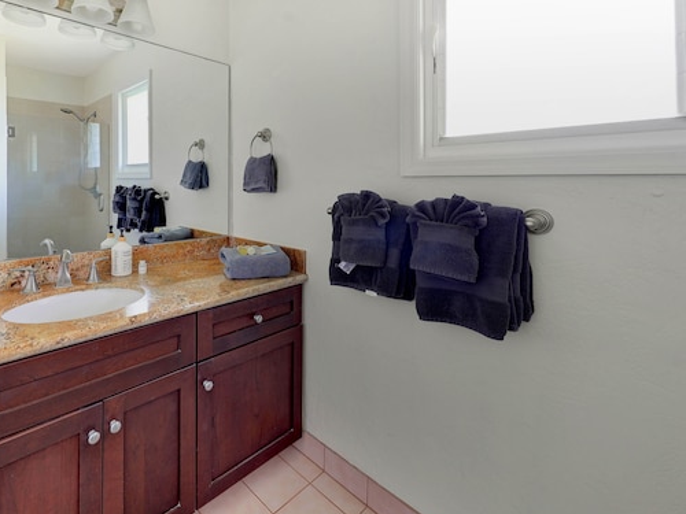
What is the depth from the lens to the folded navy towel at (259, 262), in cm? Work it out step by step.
Edge pixels: (222, 263), (290, 260)
Physical size across the line of sight ~ 29.1 cm
Apparent size = sqrt((290 - 222)**2 + (263 - 260)**2) = 68 px
Focal length ~ 380 px
Distance = focal length * physical size / apparent size = 380 * 29.1 / 68 = 162.6 cm
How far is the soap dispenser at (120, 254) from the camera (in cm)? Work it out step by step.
Edge pixels: (121, 231), (121, 277)
Physical size across the line of sight ~ 20.1 cm
Apparent size = 277 - 231 = 46 px
Distance = focal length * physical size / apparent size = 380 * 20.1 / 46 = 166.0 cm
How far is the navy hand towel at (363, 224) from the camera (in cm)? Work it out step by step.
Edge pixels: (364, 190), (364, 266)
Physical size across the line of sight ~ 26.0 cm
Apparent size = 266 - 190 = 76 px
Distance = focal length * physical size / apparent size = 380 * 26.0 / 76 = 130.0 cm
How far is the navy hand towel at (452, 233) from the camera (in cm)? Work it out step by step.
Edge pixels: (455, 195), (455, 280)
Physical size across the line of sight ~ 23.7 cm
Apparent size = 280 - 195 = 85 px
Distance = focal length * physical size / apparent size = 380 * 23.7 / 85 = 106.0 cm
